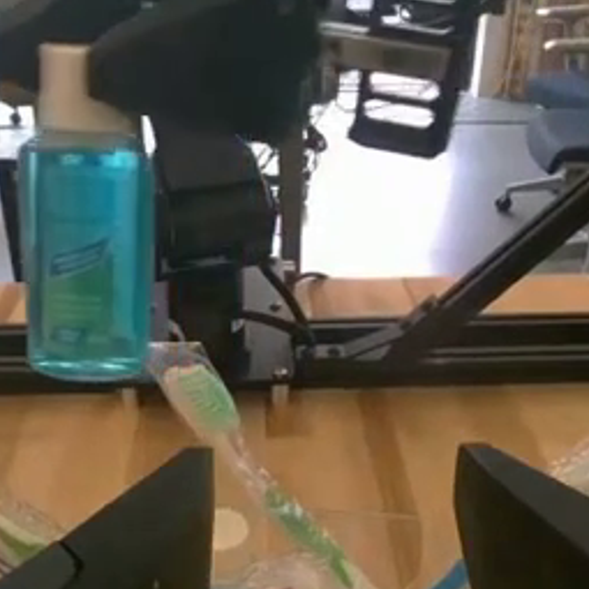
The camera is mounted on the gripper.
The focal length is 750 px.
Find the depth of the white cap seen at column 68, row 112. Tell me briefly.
It's roughly 7.2 inches from the lens.
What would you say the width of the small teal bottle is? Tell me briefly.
Close to 1.3 inches.
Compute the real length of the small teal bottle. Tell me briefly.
close to 3.4 inches
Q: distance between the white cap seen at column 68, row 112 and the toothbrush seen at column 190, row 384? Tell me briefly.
Around 3.8 inches, point to point.
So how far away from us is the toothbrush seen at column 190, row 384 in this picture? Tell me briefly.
Depth: 9.6 inches.
